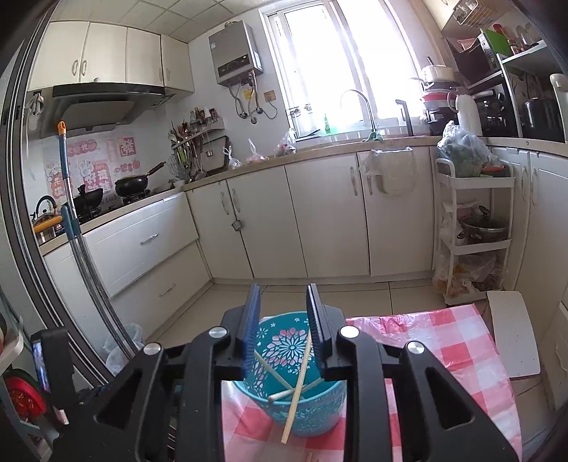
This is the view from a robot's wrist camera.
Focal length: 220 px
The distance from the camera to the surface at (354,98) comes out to 4.3 ft.
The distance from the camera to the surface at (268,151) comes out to 5.1 ft.
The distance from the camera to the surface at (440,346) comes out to 0.9 ft.
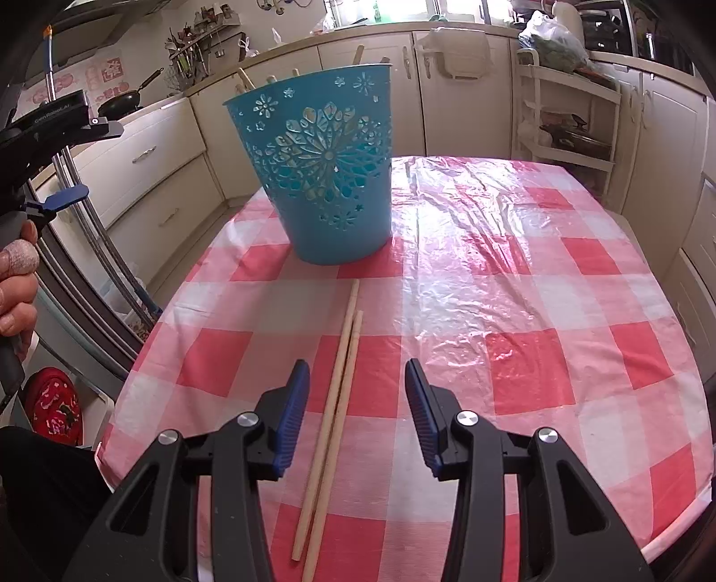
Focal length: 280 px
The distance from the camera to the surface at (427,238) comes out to 0.8 ft.
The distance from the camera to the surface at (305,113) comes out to 0.4 ft.
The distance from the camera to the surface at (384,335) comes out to 0.6 ft.
